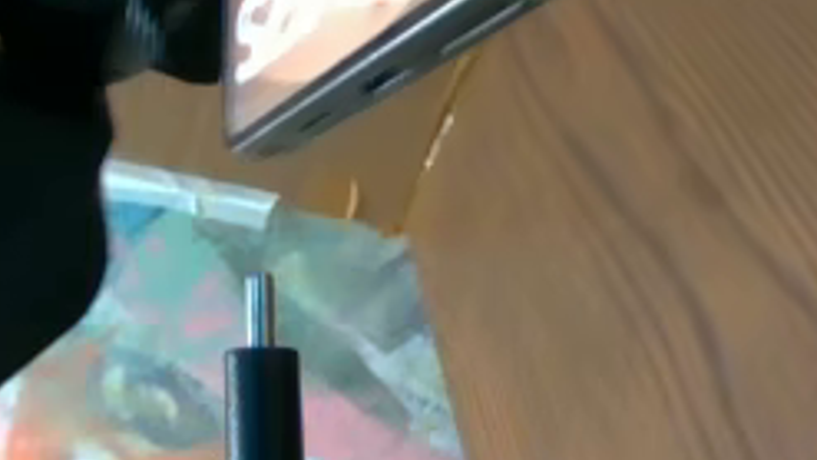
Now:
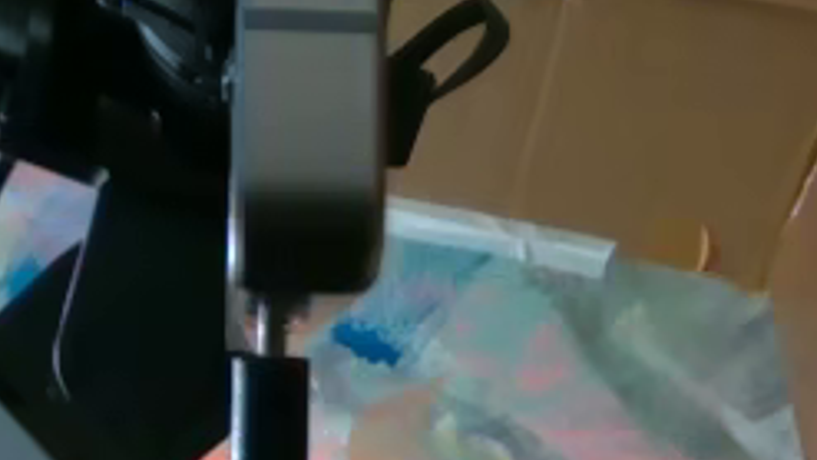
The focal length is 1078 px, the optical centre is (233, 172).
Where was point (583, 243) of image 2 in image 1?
[250, 196]
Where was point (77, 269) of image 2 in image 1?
out of view
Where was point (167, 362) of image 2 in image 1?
[29, 258]
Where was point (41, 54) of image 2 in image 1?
out of view
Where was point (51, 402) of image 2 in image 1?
out of view
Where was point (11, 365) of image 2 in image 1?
out of view
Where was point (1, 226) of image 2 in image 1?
out of view
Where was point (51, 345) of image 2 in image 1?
out of view
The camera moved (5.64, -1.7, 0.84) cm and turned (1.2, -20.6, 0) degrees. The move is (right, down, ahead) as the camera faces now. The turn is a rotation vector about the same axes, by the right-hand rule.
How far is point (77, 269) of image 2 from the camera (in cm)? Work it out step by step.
In image 1: out of view, so can't triangulate
Depth ≈ 23.8 cm
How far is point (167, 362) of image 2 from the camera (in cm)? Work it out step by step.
In image 1: (29, 258)
Lens distortion: small
Without the rotation = (29, 258) rotated by (-1.2, 20.6, 0) degrees = (421, 281)
Shift in x = 421 − 167 = 254 px
Pixels from centre = 421 − 233 = 188 px
Depth = (focal length × move right − pixels from centre × move ahead) / shift = (1078 × 5.64 − 188 × 0.84) / 254 = (6079.92 − 157.92) / 254 = 5922 / 254 = 23.3 cm
